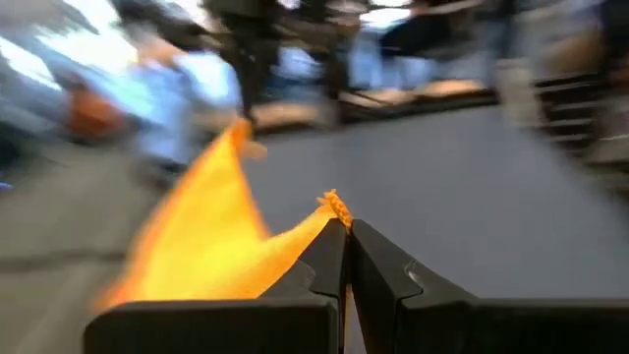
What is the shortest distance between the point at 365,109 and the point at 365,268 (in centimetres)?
71.5

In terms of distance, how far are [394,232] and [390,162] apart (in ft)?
0.586

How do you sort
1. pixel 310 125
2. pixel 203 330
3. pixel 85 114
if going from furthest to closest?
pixel 85 114, pixel 310 125, pixel 203 330

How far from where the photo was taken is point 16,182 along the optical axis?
7.580 feet

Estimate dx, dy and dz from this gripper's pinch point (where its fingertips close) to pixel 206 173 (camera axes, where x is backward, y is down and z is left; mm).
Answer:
(-116, -23, 89)

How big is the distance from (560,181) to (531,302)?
591 millimetres

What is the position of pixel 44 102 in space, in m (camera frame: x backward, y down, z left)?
(-2.778, -0.677, 2.407)

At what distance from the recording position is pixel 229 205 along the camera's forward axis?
0.704 feet

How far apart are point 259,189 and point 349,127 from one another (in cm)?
27.1

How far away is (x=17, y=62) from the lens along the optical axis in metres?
2.732

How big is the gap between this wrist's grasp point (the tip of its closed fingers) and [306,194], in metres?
0.459

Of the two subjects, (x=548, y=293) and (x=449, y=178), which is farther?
(x=449, y=178)

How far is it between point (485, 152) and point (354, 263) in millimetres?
587

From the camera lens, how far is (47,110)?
2.781 meters

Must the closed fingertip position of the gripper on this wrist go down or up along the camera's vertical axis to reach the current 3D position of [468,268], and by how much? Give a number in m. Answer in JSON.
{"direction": "down", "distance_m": 0.095}

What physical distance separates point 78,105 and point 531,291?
343.4 cm

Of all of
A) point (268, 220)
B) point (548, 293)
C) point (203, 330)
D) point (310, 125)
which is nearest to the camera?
point (203, 330)

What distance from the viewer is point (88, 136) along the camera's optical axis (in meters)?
2.778

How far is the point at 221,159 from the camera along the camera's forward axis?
236 mm

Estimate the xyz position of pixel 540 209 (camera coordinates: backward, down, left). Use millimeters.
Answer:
(-462, 45, -327)

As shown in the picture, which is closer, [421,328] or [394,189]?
[421,328]

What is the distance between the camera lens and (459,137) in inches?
25.40

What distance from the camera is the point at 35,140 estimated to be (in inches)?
112.20

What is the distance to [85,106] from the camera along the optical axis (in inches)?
108.02

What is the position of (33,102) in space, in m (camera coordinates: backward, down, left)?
(-2.783, -0.678, 2.506)

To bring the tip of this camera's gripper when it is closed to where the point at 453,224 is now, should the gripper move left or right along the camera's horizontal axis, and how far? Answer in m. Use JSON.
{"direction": "right", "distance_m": 0.190}
